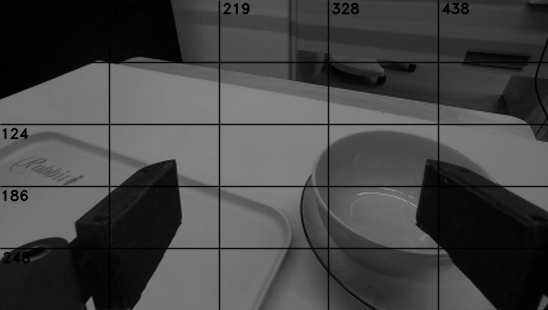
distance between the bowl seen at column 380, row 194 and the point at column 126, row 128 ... 33.3 cm
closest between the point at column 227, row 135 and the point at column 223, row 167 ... the point at column 223, row 167
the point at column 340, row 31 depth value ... 125.4 cm
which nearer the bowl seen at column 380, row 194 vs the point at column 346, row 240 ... the point at column 346, row 240
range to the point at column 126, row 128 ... 38.4 cm
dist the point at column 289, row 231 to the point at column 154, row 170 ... 16.0 cm
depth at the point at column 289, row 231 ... 22.7 cm
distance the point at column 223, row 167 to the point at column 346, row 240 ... 17.6 cm
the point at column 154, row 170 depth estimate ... 8.5 cm
